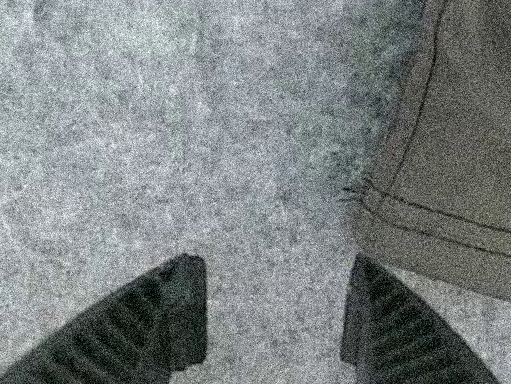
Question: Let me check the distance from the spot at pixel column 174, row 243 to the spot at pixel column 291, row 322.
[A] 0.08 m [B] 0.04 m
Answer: [B] 0.04 m

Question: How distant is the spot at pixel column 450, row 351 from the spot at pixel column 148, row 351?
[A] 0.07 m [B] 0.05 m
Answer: [B] 0.05 m

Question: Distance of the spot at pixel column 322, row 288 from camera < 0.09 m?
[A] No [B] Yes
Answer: [A] No

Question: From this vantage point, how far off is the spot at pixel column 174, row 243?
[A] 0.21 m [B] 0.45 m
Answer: [A] 0.21 m

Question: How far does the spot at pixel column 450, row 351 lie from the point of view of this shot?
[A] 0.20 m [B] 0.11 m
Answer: [B] 0.11 m

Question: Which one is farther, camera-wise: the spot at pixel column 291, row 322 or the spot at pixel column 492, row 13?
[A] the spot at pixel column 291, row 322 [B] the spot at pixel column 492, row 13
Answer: [A] the spot at pixel column 291, row 322

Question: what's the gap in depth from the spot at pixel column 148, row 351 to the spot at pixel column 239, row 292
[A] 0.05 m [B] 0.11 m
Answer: [B] 0.11 m

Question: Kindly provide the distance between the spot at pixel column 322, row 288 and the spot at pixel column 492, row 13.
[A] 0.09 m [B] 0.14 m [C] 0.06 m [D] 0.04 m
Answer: [A] 0.09 m

